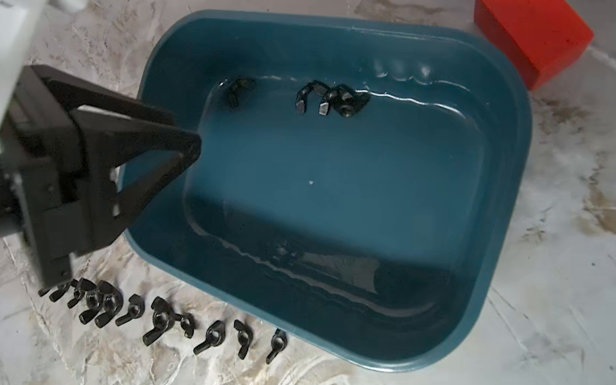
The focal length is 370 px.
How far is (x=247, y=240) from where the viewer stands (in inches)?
11.23

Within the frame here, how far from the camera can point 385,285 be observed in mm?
246

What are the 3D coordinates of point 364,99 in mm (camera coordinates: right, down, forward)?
(39, -60, 263)

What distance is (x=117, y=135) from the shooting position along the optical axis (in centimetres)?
16.4

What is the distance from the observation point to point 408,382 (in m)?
0.238

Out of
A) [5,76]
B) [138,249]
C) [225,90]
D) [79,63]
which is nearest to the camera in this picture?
[5,76]

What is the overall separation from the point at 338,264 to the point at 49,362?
0.332 metres

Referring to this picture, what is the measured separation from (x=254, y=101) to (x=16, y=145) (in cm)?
18.1

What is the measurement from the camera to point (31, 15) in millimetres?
126

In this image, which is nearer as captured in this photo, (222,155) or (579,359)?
(579,359)

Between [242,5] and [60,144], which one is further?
[242,5]

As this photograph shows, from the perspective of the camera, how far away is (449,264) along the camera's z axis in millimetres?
234

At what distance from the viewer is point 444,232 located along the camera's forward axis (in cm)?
23.7

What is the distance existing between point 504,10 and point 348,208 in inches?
5.49

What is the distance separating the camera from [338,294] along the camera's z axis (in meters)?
0.255

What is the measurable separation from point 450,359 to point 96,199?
22.0cm

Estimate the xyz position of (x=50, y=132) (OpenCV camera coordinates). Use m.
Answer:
(-0.105, -0.022, 0.143)

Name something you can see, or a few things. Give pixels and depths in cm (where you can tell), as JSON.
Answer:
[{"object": "teal storage box", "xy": [504, 201]}, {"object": "red block", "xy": [533, 22], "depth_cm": 21.0}]
